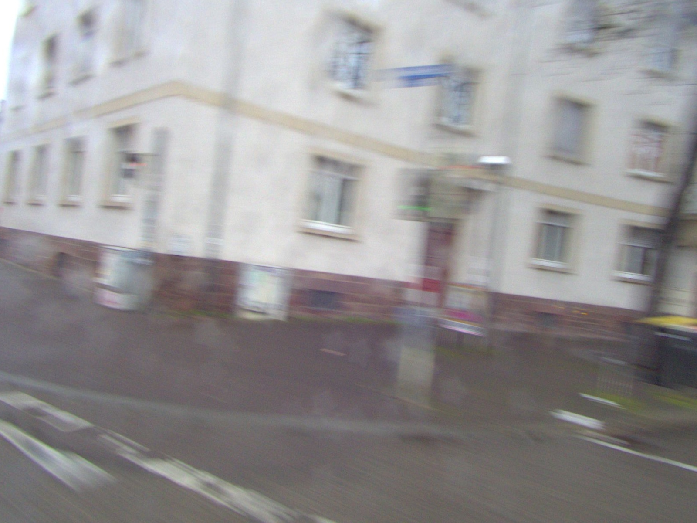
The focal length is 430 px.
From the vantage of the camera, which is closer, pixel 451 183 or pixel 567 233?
pixel 451 183

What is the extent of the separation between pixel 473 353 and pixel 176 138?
6.69 m

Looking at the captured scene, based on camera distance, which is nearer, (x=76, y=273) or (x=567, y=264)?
(x=76, y=273)

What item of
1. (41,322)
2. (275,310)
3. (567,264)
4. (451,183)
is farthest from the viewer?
(567,264)

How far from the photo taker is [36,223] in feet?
40.8

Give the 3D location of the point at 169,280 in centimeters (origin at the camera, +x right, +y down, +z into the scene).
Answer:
(-329, 33, 794)

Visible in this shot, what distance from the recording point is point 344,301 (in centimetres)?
979

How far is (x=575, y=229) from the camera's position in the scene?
1239 centimetres

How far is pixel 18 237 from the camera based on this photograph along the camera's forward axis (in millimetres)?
13387

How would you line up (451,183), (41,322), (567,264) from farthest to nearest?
(567,264) > (41,322) > (451,183)

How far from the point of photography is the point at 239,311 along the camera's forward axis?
8.63m

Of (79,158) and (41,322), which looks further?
(79,158)

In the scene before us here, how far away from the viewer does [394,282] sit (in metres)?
10.3

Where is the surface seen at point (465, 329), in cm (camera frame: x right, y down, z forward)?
(224, 125, 818)

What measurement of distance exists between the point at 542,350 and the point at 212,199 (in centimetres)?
756

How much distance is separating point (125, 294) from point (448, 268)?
796 cm

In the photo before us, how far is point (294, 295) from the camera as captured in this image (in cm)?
923

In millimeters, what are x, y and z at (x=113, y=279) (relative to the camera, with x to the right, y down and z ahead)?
(-4387, 332, 8074)

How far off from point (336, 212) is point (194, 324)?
4159 millimetres

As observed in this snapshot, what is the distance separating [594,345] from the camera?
37.1 feet

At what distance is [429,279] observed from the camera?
524 centimetres

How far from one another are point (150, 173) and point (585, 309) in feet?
38.9

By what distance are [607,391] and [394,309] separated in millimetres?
4788
